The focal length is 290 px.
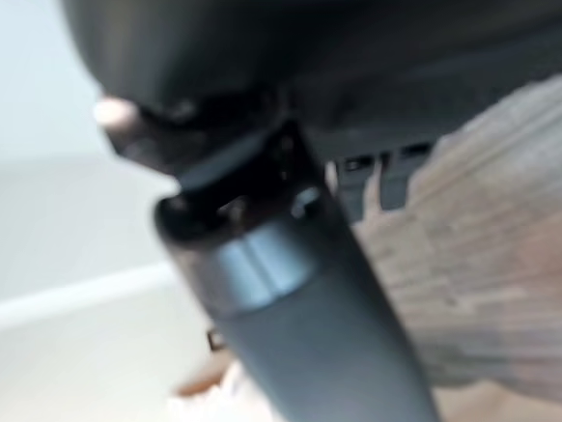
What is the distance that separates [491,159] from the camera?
664 millimetres

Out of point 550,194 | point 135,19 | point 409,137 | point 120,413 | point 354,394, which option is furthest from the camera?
point 120,413

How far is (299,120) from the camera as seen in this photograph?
0.230 ft

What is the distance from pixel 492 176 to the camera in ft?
2.19

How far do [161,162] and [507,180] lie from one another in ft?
2.57

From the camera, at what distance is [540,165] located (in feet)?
1.91

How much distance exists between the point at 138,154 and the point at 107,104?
0.057 ft

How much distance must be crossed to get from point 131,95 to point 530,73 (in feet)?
0.28

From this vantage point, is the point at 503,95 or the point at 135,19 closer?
the point at 135,19

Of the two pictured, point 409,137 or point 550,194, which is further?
point 550,194

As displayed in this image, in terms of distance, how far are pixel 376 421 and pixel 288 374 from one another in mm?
26

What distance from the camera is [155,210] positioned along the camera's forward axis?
6.8cm

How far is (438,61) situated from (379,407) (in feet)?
0.26

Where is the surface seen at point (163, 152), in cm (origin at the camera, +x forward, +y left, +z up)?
(6.2, 2.5, 1.2)

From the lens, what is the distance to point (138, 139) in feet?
0.21

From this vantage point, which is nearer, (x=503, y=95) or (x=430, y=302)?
(x=503, y=95)

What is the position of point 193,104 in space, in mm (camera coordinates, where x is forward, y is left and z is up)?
(63, 19, 23)

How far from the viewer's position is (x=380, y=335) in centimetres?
6.9

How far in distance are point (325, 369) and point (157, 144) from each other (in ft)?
0.20

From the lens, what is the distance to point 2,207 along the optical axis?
4.082 ft

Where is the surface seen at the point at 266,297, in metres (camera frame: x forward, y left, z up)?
(0.061, 0.003, -0.019)

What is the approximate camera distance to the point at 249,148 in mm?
62

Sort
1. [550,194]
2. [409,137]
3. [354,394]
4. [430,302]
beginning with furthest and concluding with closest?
[430,302] > [550,194] > [409,137] > [354,394]
